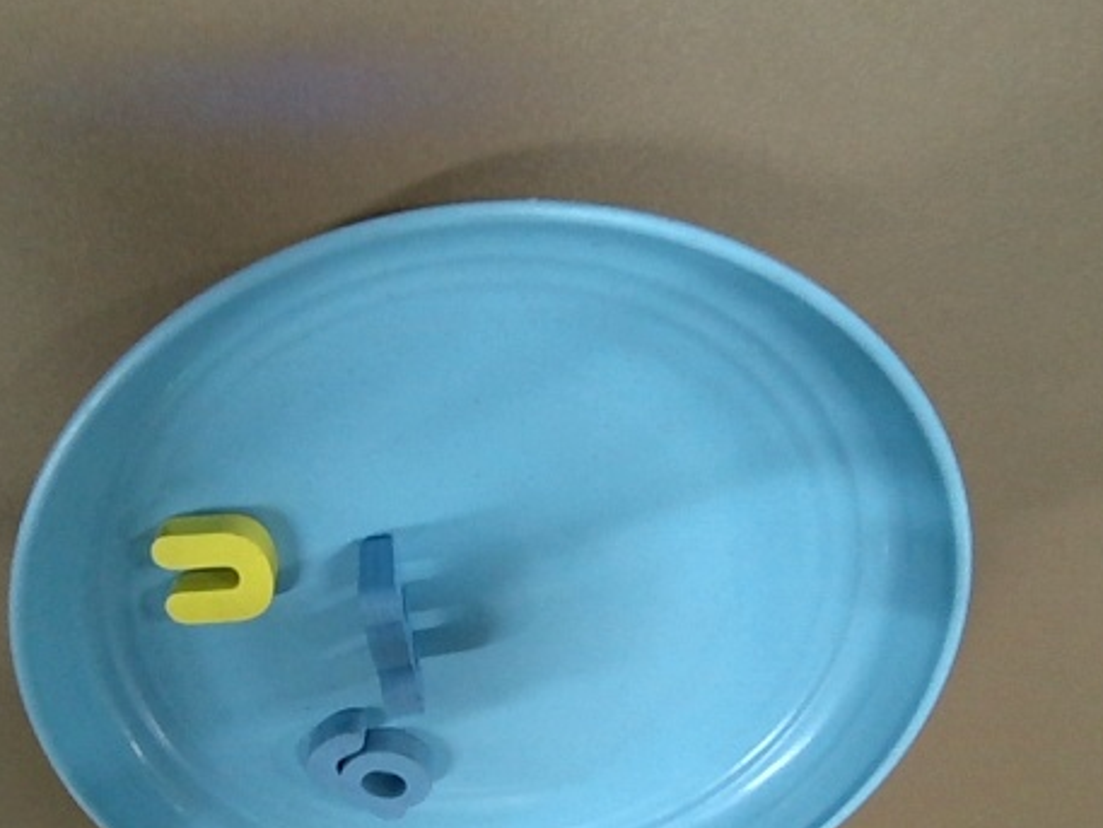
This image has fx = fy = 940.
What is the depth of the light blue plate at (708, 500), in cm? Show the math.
Real size ~ 18.8 cm
Edge pixels: (14, 650), (970, 513)
Size in pixels = sqrt((970 - 14)**2 + (650 - 513)**2) = 966 px
Depth = focal length * real size / size in pixels = 940 * 18.8 / 966 = 18.3 cm
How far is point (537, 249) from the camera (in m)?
0.163
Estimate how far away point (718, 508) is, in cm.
20.1
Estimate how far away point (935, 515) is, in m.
0.184
